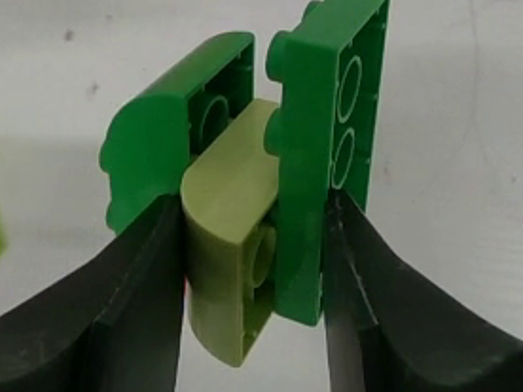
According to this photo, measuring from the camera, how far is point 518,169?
0.268 m

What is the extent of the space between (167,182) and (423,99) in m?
0.154

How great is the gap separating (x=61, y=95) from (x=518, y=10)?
207 mm

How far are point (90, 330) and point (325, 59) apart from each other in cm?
5.8

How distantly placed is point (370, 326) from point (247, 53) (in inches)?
3.51

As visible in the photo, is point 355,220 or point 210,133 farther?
point 210,133

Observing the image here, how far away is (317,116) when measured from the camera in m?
0.126

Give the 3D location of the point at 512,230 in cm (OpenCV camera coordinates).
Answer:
(9.2, 1.2, 27.6)

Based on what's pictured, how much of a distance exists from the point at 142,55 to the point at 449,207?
144mm

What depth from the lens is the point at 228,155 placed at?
14.6cm

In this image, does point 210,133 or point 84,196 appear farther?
point 84,196

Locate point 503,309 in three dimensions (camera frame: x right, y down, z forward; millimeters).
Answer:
(92, 43, 287)

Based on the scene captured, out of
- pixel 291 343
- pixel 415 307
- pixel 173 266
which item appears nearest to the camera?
pixel 415 307

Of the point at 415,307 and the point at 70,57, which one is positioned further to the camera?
the point at 70,57

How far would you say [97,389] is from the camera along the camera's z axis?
0.072m

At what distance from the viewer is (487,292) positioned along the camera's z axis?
0.288 m

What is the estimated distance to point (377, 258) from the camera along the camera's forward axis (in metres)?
0.106

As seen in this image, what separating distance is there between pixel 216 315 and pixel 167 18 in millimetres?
198

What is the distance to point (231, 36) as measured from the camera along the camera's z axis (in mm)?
161

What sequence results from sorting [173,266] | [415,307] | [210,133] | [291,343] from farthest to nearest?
[291,343] → [210,133] → [173,266] → [415,307]

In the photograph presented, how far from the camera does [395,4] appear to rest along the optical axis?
269 millimetres

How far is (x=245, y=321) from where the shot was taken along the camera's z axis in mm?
142

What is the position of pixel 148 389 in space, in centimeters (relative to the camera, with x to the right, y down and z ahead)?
(-1.4, 2.4, 9.9)
